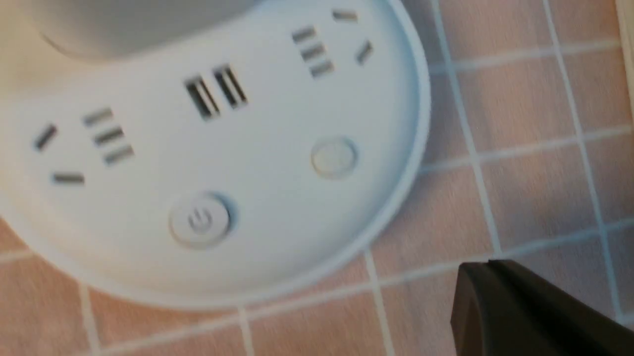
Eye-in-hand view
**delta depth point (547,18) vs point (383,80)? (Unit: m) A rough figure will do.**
0.04 m.

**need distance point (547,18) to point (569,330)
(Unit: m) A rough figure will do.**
0.13 m.

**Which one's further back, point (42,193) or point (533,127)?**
Point (533,127).

